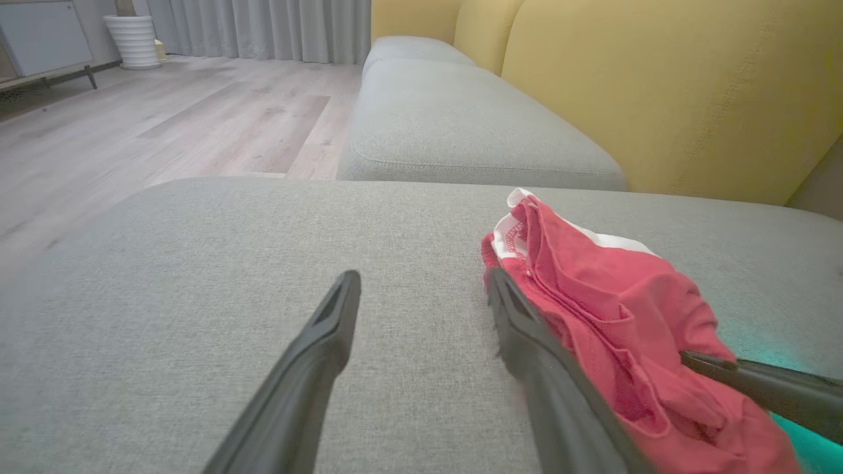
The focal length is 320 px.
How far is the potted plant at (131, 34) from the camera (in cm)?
230.2
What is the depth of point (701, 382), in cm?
17.1
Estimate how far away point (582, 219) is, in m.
0.343
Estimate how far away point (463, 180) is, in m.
0.570
